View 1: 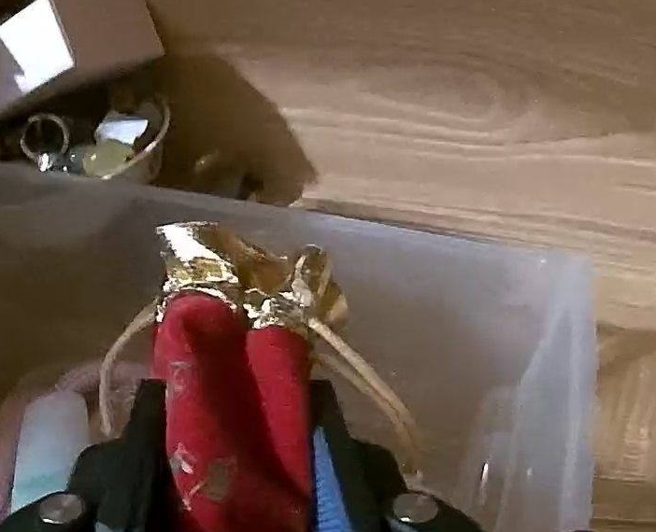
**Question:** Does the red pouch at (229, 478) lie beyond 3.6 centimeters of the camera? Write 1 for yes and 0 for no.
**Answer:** 1

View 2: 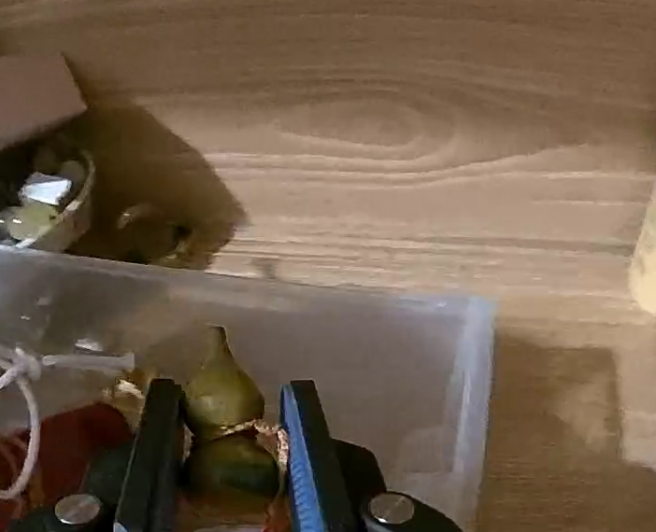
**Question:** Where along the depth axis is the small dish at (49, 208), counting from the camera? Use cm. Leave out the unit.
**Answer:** 22.1

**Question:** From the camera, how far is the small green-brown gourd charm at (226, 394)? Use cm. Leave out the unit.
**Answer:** 11.1

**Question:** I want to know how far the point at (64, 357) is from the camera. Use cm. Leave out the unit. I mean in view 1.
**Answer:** 21.4

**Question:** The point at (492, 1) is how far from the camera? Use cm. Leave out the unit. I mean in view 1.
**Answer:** 22.0

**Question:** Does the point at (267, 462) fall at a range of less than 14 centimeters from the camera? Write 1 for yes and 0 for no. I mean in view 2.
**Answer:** 1

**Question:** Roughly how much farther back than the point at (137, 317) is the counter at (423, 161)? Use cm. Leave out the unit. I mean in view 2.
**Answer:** 9.0

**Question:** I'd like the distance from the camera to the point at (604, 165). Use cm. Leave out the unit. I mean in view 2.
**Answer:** 24.8

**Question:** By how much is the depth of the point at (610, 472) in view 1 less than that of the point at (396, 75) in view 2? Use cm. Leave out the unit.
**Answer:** 5.6

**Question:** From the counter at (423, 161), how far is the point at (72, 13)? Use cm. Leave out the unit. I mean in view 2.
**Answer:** 17.7

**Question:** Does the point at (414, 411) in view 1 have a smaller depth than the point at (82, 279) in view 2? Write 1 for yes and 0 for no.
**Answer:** 0

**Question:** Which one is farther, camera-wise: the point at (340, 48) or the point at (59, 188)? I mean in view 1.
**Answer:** point at (340, 48)

